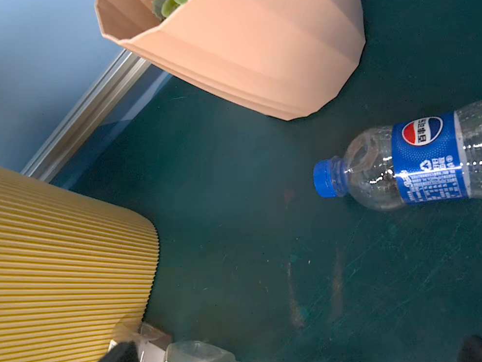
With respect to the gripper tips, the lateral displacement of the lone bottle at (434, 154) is 0.097 meters right.
